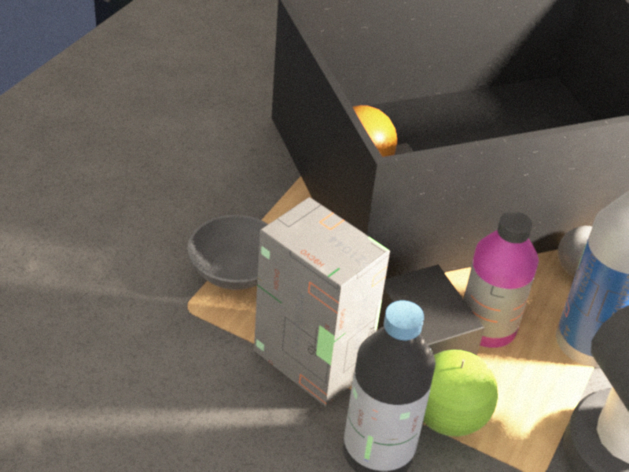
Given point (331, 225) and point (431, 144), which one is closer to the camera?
point (331, 225)

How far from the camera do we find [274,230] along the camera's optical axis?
0.926 m

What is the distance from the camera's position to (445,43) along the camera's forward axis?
1.307 metres

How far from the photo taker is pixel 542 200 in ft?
3.631

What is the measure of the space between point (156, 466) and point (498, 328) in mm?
353

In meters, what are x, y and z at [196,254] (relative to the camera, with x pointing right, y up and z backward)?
(-0.121, -0.019, -1.100)

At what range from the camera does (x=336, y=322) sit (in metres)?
0.915

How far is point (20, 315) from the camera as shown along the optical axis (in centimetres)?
105.1

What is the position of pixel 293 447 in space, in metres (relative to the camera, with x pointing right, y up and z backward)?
(-0.019, -0.190, -0.962)

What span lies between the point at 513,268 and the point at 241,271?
0.934 ft

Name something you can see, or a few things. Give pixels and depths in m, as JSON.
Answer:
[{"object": "bottle", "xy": [389, 393], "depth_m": 0.860}]

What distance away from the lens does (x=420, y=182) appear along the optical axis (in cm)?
102.6

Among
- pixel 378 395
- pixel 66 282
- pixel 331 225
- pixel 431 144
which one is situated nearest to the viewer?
pixel 378 395

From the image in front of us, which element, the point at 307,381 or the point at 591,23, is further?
the point at 591,23

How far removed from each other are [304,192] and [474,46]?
302mm

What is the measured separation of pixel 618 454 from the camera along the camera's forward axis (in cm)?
93.4

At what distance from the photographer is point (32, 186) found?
1.187m

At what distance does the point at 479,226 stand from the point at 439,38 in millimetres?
303
